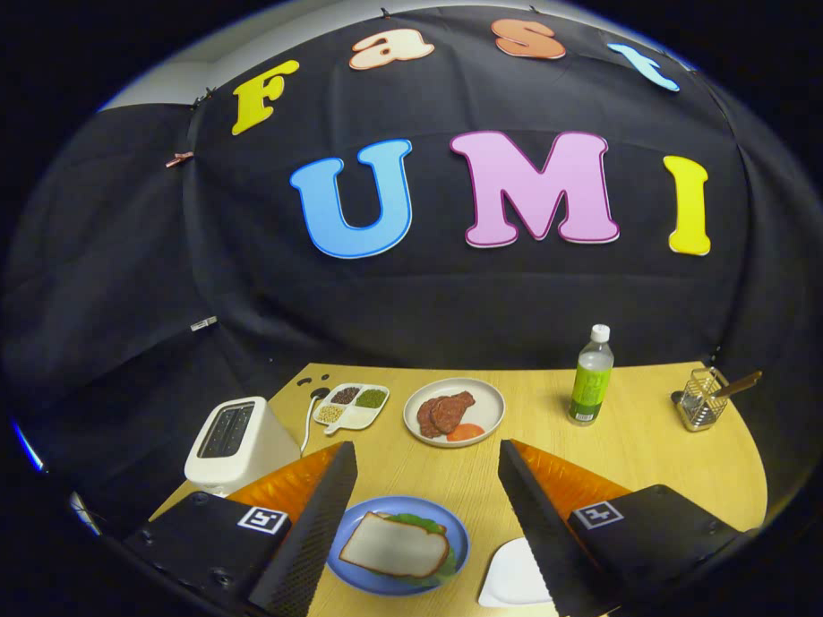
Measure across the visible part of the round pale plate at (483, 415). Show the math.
Physical size ~ 20.0 cm
Edges: (404, 418), (504, 407)
Apparent size = sqrt((504 - 404)**2 + (418 - 407)**2) = 101 px
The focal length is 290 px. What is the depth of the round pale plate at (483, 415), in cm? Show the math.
Distance from the camera = focal length * physical size / apparent size = 290 * 20.0 / 101 = 57.4 cm
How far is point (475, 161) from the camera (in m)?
0.504
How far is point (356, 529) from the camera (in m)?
0.308
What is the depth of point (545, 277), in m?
0.594
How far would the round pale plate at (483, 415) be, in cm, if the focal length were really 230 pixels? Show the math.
Distance from the camera = focal length * physical size / apparent size = 230 * 20.0 / 101 = 45.5 cm
